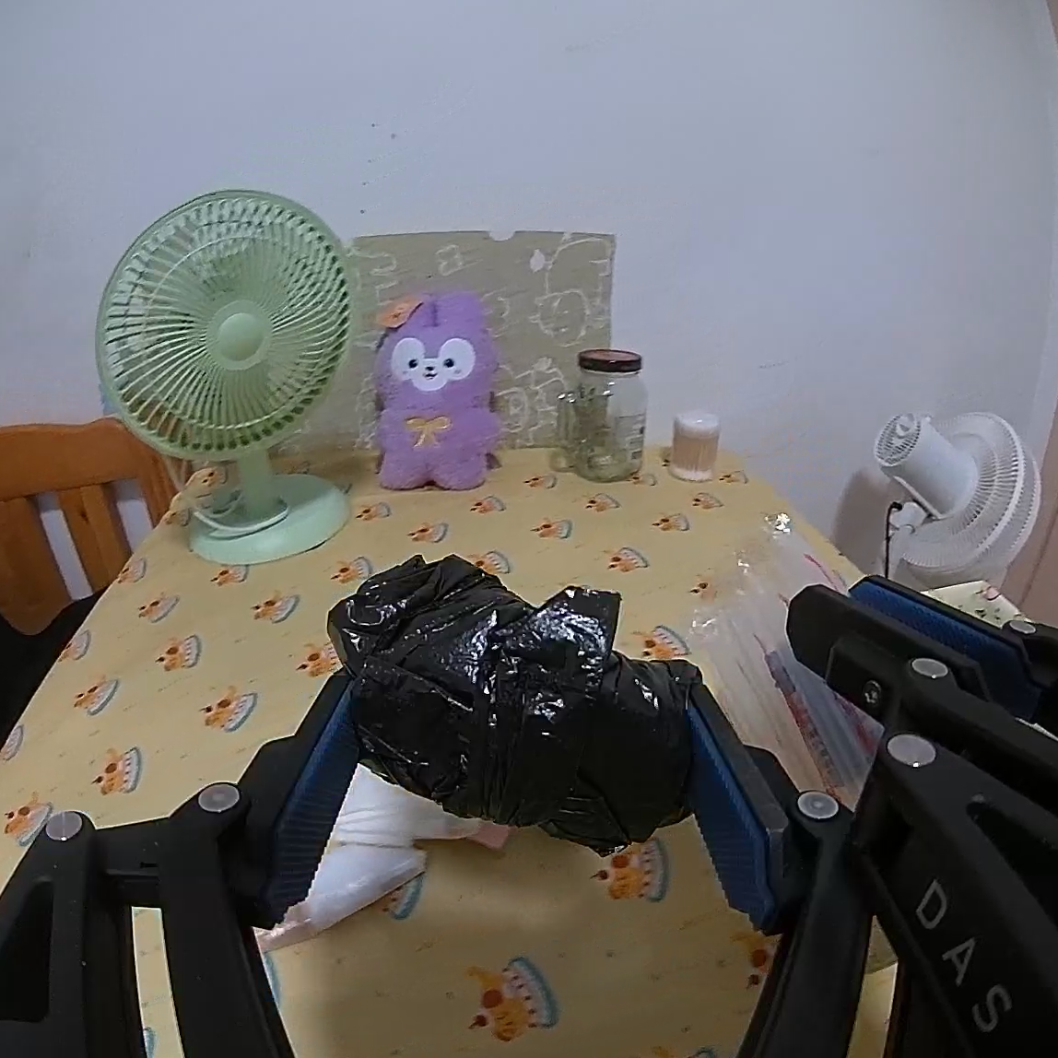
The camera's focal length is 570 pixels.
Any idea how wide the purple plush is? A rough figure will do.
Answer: 125 mm
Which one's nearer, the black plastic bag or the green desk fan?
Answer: The black plastic bag
